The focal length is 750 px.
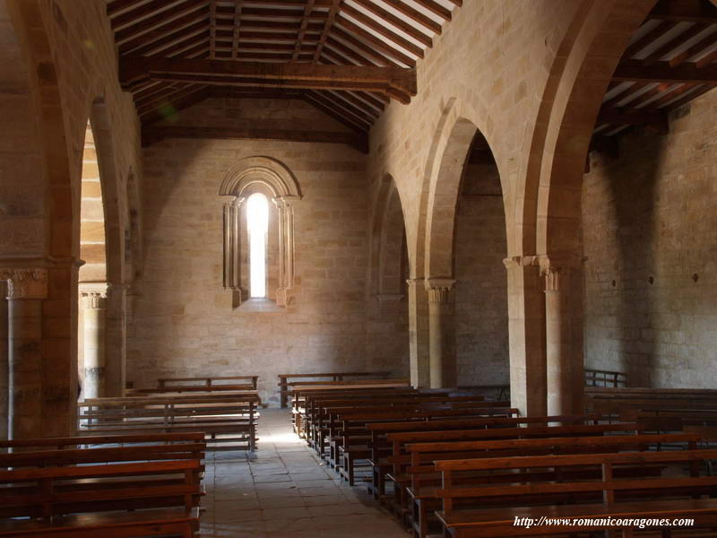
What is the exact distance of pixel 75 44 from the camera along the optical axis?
24.9 ft

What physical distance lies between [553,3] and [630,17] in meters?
1.00

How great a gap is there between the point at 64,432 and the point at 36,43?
11.4ft

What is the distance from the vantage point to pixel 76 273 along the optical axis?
24.1ft

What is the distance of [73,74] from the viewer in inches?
293

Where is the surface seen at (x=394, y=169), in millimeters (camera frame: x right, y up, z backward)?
(653, 1797, -13422)

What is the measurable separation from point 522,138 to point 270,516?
4359 mm

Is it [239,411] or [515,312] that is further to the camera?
[239,411]

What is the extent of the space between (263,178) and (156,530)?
40.0ft

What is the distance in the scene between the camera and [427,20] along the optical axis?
33.9 feet

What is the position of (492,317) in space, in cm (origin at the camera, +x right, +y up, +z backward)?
(287, -105, -1602)

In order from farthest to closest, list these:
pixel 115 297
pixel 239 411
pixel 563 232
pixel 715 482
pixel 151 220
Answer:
pixel 151 220 > pixel 115 297 > pixel 239 411 > pixel 563 232 > pixel 715 482

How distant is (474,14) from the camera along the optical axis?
9.05 meters

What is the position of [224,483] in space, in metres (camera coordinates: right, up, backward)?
(-1.35, -2.16, -7.53)

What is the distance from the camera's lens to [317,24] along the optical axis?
11883mm

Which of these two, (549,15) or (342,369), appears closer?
(549,15)

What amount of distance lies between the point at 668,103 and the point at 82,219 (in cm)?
895

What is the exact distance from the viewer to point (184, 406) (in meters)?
9.55

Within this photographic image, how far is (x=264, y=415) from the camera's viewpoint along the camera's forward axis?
13.9 metres

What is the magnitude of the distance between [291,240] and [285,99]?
294 centimetres

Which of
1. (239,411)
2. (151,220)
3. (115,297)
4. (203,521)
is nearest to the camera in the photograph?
(203,521)

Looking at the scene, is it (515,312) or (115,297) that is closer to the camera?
(515,312)

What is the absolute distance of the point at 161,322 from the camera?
14.9 meters
